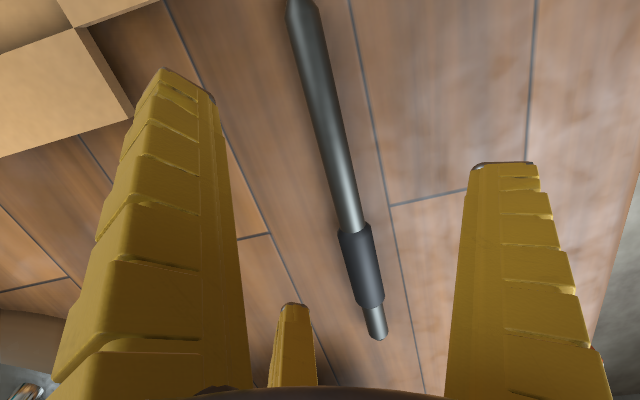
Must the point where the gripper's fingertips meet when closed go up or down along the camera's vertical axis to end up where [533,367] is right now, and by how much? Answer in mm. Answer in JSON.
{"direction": "down", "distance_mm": 26}

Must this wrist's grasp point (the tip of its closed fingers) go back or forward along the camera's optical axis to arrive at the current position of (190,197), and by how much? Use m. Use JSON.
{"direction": "back", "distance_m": 0.069}

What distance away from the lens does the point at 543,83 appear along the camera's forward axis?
155mm

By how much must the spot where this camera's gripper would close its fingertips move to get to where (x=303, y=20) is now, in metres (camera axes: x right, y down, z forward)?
(-0.010, -0.080, -0.007)

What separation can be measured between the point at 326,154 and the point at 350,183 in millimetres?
22

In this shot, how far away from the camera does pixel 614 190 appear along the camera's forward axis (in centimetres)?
18.6

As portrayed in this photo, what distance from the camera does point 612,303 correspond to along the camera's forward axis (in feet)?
4.59

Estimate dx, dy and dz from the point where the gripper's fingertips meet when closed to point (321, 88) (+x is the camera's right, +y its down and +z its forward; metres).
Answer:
(-0.002, -0.056, 0.007)

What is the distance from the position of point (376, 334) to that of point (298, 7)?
21.6 centimetres

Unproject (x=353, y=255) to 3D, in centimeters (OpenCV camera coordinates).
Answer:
(2.1, 3.4, 19.0)

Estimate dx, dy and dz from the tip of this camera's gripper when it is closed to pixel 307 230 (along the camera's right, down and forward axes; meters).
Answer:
(-0.011, 0.016, 0.069)

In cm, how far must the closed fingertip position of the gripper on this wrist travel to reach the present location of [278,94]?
6.8

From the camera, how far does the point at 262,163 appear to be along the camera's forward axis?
0.591 feet

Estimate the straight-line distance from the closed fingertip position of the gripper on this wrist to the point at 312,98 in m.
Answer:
0.05

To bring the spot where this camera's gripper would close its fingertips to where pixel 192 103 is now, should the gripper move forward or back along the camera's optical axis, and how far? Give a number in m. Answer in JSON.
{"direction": "back", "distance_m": 0.043}

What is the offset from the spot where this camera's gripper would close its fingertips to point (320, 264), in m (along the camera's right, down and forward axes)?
(-0.002, 0.042, 0.085)

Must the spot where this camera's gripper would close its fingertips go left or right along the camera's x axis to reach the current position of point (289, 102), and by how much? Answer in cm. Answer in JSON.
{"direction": "left", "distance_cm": 1.9}

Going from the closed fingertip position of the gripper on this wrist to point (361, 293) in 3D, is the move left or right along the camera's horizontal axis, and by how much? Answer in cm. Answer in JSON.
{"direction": "right", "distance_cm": 2.5}

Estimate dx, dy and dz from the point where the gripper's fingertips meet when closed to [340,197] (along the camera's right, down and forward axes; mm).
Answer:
(9, -6, 37)
